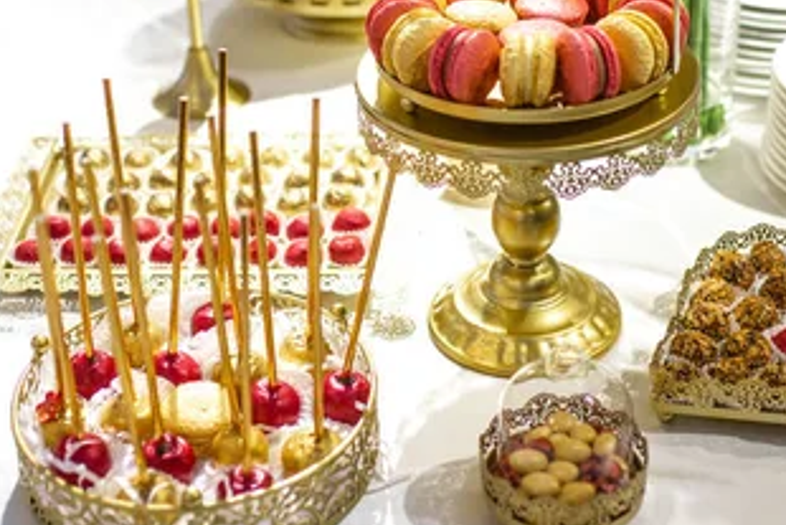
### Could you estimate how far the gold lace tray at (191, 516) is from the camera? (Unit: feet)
4.9

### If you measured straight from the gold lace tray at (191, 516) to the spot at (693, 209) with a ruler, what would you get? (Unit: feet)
1.8

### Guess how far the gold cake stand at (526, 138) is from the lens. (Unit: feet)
5.2

